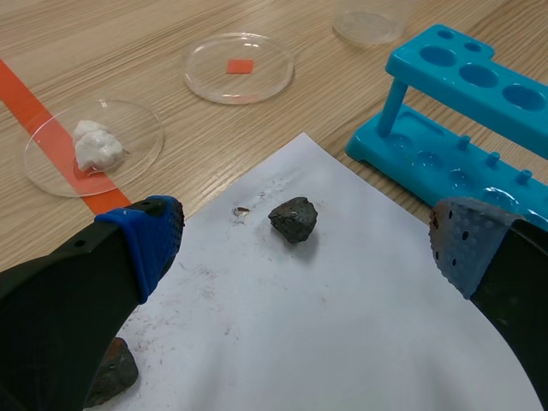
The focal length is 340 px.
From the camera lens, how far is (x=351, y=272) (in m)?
0.18

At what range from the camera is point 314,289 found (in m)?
0.17

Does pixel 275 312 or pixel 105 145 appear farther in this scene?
pixel 105 145

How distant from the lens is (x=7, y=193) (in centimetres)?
20.4

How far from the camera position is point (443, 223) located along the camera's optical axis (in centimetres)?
11.0

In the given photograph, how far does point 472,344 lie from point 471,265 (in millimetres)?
88

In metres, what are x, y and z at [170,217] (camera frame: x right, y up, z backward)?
(-0.032, -0.002, -0.103)

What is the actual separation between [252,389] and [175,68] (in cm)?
24.8

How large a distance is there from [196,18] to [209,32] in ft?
0.09

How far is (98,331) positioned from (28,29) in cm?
35.4

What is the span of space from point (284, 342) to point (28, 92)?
0.883 feet

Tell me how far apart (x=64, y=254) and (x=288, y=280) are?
0.12 meters

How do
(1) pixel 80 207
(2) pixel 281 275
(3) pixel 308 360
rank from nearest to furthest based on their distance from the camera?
(3) pixel 308 360 < (2) pixel 281 275 < (1) pixel 80 207

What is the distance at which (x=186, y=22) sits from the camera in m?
0.32

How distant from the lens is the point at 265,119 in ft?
0.81

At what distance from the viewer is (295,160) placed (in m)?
0.22

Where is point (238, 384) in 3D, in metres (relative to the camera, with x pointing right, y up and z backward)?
(-0.017, -0.077, -0.149)

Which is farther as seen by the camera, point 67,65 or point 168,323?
point 67,65

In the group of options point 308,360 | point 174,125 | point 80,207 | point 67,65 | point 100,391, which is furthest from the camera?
point 67,65

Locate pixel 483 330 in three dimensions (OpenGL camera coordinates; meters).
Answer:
(0.102, -0.059, -0.165)

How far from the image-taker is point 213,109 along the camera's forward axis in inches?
9.91

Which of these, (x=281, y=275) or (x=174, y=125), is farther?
(x=174, y=125)

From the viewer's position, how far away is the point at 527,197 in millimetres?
197
